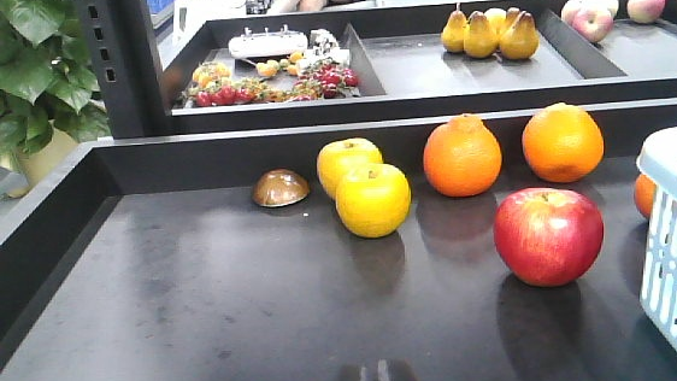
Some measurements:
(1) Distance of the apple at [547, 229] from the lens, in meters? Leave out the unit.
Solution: 0.52
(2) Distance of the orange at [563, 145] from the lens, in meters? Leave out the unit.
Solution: 0.70
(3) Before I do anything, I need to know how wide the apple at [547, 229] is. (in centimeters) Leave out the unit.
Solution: 9
